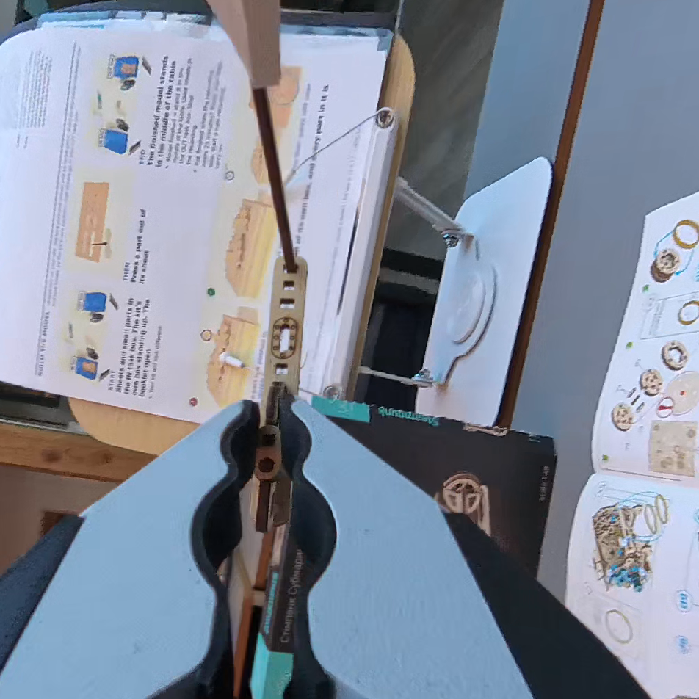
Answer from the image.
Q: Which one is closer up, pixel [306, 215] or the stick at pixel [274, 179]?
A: the stick at pixel [274, 179]
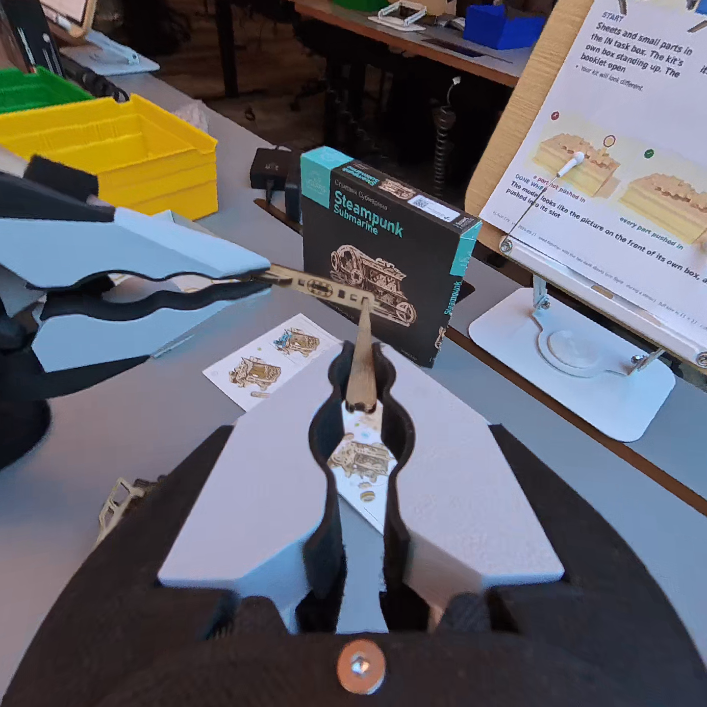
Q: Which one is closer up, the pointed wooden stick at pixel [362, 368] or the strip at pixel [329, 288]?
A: the pointed wooden stick
